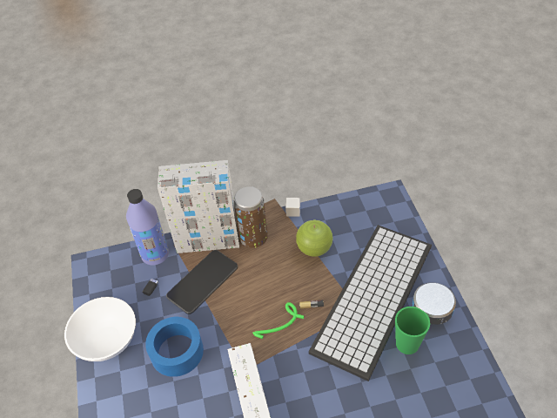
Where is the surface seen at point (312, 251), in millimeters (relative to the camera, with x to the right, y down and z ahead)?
(75, 92, 1360)

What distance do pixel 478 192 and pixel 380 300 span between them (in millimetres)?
1204

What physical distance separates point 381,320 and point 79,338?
0.621 meters

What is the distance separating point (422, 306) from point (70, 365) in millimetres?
1231

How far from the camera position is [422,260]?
136.6cm

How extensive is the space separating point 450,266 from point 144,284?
1.175 metres

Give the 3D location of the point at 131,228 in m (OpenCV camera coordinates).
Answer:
(-0.311, 0.041, 1.323)

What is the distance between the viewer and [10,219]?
2.390 meters

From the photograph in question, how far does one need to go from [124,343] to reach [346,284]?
47.8 cm

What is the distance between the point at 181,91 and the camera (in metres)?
2.833

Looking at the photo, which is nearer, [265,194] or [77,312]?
[77,312]

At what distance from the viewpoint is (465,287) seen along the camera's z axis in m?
2.091

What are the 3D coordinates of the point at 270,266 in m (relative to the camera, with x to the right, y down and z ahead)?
(-0.018, 0.129, 1.393)

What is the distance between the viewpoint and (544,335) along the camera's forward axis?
196.4 centimetres

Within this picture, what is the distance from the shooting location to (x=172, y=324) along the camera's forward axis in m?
1.260

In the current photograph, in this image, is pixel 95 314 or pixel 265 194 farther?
pixel 265 194

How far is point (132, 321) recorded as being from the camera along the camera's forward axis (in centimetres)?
128.2

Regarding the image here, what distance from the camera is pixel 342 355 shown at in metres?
1.231

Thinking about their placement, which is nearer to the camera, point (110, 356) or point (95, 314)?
point (110, 356)

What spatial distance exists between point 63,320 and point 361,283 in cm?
119.3

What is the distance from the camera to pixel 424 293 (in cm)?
128.9

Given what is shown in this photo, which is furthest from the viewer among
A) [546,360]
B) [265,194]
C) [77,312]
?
[265,194]

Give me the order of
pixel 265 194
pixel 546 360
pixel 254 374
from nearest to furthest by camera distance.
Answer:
1. pixel 254 374
2. pixel 546 360
3. pixel 265 194
